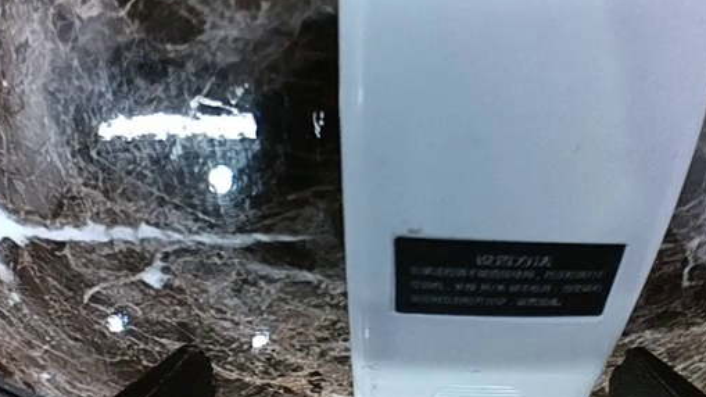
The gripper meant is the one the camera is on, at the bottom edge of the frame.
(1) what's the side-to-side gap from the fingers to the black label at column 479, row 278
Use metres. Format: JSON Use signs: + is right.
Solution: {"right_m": 0.010}
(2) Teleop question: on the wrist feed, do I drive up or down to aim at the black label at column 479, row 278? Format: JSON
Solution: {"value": "up"}
